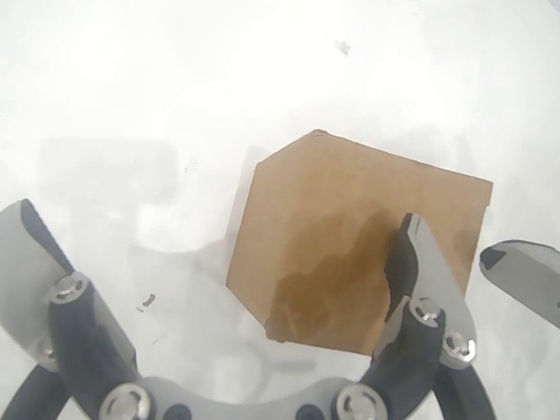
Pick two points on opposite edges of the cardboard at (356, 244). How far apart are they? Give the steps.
True span ≈ 7.9 cm
Edges: (329, 348), (382, 151)
Span in the image = √((382 − 329)² + (348 − 151)²) = 204 px
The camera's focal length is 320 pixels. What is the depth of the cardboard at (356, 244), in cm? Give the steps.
Distance from the camera = focal length × true span ÷ span in the image = 320 × 7.9 ÷ 204 = 12.4 cm
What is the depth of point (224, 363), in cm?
18.7
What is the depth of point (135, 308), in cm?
17.5
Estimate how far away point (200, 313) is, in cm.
18.4
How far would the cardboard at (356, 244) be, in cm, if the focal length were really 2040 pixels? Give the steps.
Distance from the camera = focal length × true span ÷ span in the image = 2040 × 7.9 ÷ 204 = 79.0 cm
